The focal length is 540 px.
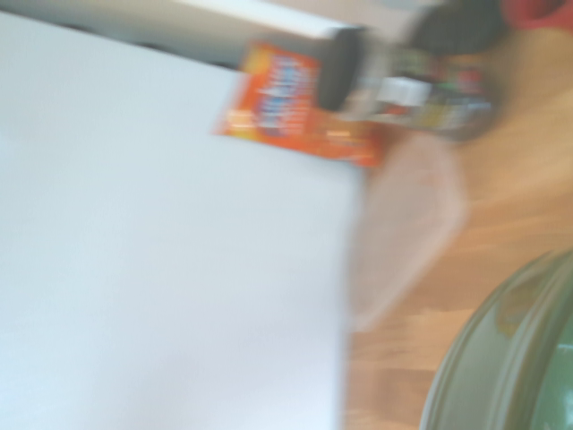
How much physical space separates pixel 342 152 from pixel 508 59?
231 mm

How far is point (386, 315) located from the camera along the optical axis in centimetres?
55.7

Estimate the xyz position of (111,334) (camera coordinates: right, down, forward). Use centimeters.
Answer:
(-17.6, 12.3, 54.5)

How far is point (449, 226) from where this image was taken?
476 mm

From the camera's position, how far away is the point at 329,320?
624mm

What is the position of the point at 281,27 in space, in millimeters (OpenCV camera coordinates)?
(-7, -200, 594)

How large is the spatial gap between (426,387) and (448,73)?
264 mm

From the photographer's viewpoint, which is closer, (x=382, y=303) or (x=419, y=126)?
(x=419, y=126)

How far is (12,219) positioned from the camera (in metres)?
0.545

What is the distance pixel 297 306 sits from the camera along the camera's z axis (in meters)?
0.615

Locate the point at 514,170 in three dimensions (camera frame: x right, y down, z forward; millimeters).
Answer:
(170, -31, 412)

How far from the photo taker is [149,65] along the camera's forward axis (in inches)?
24.47

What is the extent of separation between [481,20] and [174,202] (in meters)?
0.351

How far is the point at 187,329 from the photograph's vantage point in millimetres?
569

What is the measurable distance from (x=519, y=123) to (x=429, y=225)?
0.427 feet

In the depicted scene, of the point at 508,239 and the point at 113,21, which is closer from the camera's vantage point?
the point at 508,239

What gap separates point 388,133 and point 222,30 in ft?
0.734

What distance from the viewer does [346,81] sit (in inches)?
15.22

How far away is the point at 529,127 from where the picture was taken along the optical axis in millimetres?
403

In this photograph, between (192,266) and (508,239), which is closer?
(508,239)

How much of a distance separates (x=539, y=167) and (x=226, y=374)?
365 millimetres
